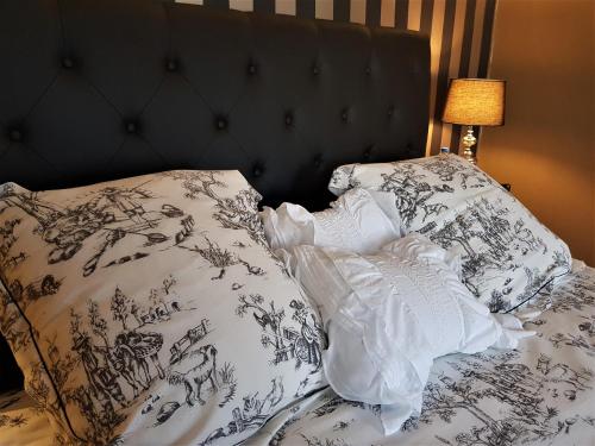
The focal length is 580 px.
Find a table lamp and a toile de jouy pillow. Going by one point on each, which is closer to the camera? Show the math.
Table lamp: at (475, 107), depth ≈ 219.9 cm
Toile de jouy pillow: at (469, 224), depth ≈ 151.5 cm
Depths: 151.5 < 219.9
Closer: toile de jouy pillow
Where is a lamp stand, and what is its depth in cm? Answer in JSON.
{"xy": [469, 145], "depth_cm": 241.1}
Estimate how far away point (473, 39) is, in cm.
247.0
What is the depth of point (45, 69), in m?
1.232
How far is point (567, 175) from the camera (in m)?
2.458
